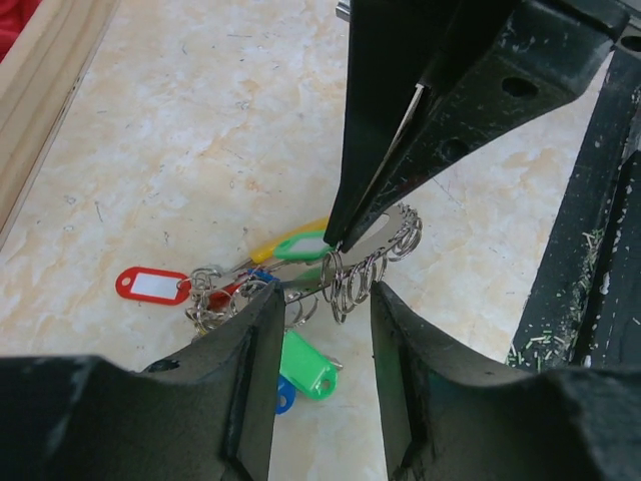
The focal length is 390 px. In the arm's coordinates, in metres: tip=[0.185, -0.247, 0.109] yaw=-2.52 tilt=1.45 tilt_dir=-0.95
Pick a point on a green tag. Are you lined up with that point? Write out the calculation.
Green tag: at (305, 368)
Going straight down, the gripper lands at: (327, 356)
Error right in the picture ≈ -0.012 m
Error up in the picture ≈ -0.007 m
Picture right, in the arm's axes = (cos(yaw), sin(yaw)) = (cos(-2.52), sin(-2.52)) = (-0.813, -0.582)
Picture up, in the arm's axes = (-sin(yaw), cos(yaw)) = (0.582, -0.813)
Move = error right × picture right + error up × picture up = -0.012 × (-0.813, -0.582) + (-0.007) × (0.582, -0.813) = (0.006, 0.013) m
Target = tip + move = (0.185, -0.247) + (0.006, 0.013) = (0.191, -0.234) m
Length of the move = √(0.006² + 0.013²) = 0.014 m
Lined up (within 0.02 m)? 0.014 < 0.02, so yes
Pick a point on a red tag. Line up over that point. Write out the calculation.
Red tag: at (145, 285)
Going straight down, the gripper lands at: (327, 356)
Error right in the picture ≈ -0.117 m
Error up in the picture ≈ 0.047 m
Picture right, in the arm's axes = (cos(yaw), sin(yaw)) = (cos(-2.52), sin(-2.52)) = (-0.813, -0.582)
Picture up, in the arm's axes = (-sin(yaw), cos(yaw)) = (0.582, -0.813)
Move = error right × picture right + error up × picture up = -0.117 × (-0.813, -0.582) + 0.047 × (0.582, -0.813) = (0.122, 0.030) m
Target = tip + move = (0.185, -0.247) + (0.122, 0.030) = (0.307, -0.217) m
Length of the move = √(0.122² + 0.030²) = 0.126 m
Already lined up (within 0.02 m)? 0.126 ≥ 0.02, so no
